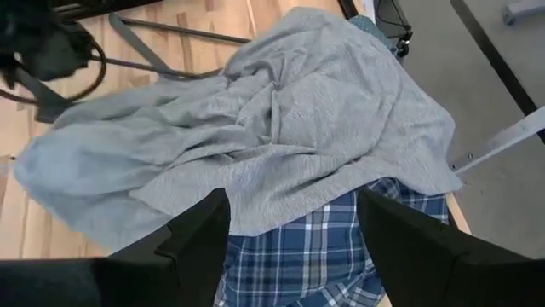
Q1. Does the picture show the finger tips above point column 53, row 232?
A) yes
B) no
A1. A) yes

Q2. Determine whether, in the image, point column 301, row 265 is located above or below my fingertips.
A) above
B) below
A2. B) below

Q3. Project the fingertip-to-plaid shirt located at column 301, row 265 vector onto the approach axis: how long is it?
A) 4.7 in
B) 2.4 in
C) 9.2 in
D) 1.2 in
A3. A) 4.7 in

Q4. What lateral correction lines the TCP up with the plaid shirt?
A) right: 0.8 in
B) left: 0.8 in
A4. A) right: 0.8 in

